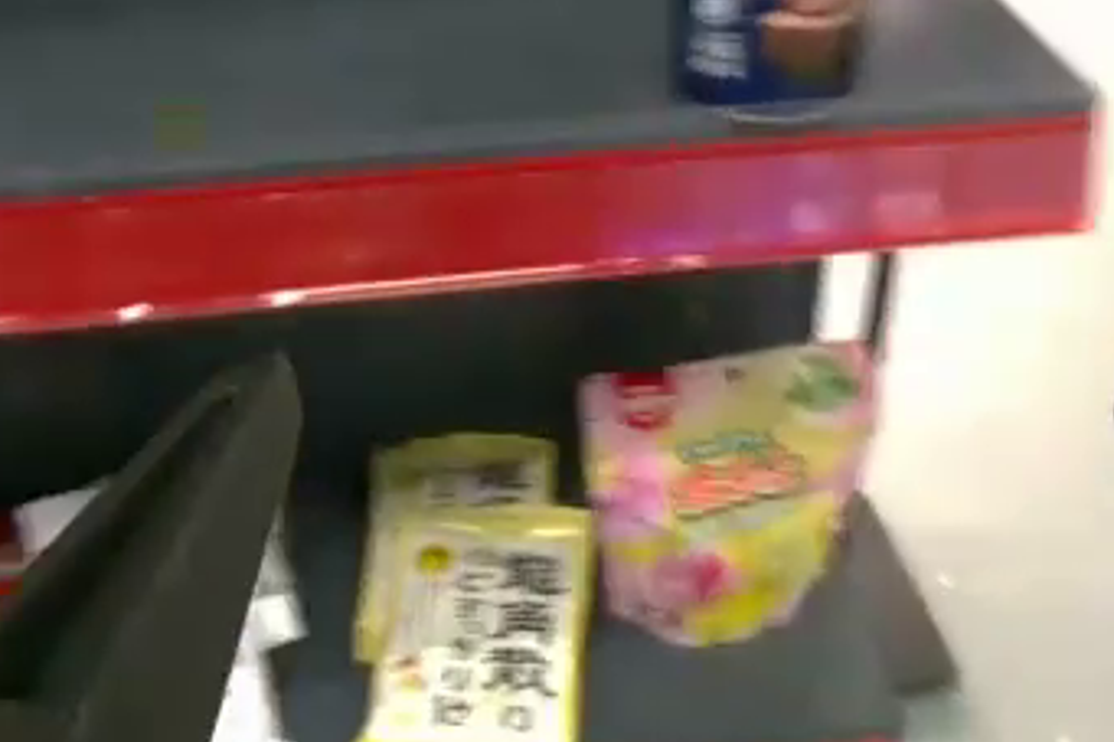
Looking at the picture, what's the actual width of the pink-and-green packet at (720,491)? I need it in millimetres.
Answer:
roughly 161 millimetres
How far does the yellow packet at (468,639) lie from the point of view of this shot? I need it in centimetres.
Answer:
roughly 68.5 centimetres
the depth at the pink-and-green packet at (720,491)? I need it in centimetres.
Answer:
roughly 63.5 centimetres
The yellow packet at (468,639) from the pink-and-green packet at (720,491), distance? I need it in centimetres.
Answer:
roughly 19.0 centimetres
